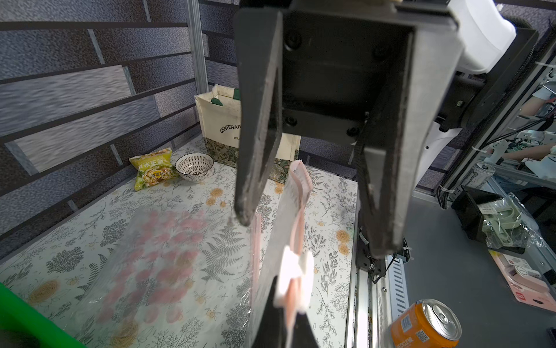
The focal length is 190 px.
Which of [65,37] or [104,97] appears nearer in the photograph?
[65,37]

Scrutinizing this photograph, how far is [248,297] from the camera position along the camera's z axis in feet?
1.345

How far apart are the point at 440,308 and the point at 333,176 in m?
0.482

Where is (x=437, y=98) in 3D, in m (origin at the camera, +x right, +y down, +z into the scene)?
(0.057, -0.025, 0.072)

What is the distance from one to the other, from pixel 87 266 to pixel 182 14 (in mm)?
765

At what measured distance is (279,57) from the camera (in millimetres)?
86

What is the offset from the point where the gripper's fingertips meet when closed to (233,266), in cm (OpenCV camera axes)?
(-11.1, 15.5, 36.0)

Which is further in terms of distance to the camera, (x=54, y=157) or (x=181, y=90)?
(x=181, y=90)

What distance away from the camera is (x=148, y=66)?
628 mm

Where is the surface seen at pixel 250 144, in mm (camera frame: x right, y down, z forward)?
(-12, -10, 78)

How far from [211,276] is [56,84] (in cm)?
53.8

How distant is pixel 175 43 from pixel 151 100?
212mm

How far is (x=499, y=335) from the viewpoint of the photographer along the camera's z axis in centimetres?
40.7

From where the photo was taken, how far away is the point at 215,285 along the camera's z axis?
0.421 m

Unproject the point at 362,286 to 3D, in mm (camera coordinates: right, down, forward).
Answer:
(192, 249, 457)

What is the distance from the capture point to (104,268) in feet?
1.377

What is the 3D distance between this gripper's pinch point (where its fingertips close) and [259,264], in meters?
0.406

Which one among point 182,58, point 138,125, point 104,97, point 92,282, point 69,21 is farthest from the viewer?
point 182,58

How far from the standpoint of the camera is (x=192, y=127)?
2.903 feet

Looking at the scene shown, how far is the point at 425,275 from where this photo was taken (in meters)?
0.491

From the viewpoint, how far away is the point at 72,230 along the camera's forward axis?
1.552 ft

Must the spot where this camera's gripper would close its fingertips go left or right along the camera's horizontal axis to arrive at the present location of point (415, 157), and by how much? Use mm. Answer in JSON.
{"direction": "right", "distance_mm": 50}

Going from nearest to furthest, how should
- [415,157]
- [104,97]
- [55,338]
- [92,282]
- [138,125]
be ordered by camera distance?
1. [415,157]
2. [55,338]
3. [92,282]
4. [104,97]
5. [138,125]

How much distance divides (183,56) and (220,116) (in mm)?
330

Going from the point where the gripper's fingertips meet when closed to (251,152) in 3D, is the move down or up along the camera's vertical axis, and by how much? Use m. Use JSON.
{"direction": "up", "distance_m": 0.058}

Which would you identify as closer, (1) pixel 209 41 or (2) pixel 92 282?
(2) pixel 92 282

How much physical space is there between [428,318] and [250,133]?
1.342 feet
